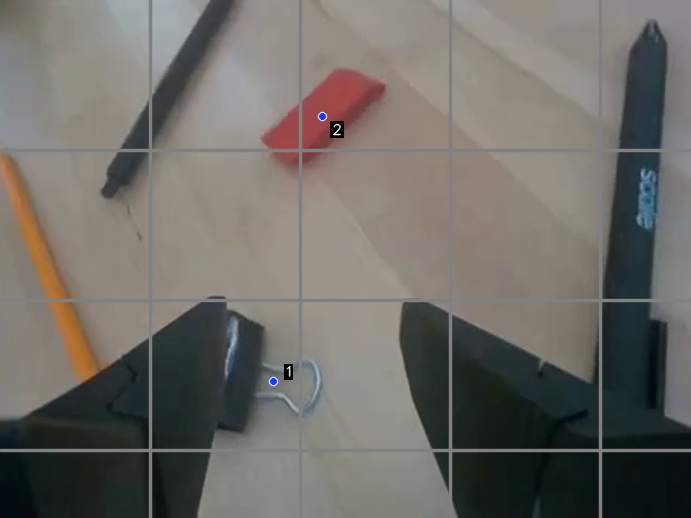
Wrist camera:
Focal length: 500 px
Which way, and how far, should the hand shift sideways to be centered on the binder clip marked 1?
0.011 m left.
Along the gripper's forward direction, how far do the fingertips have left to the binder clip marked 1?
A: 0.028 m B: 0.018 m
A
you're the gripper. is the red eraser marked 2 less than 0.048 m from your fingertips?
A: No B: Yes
A
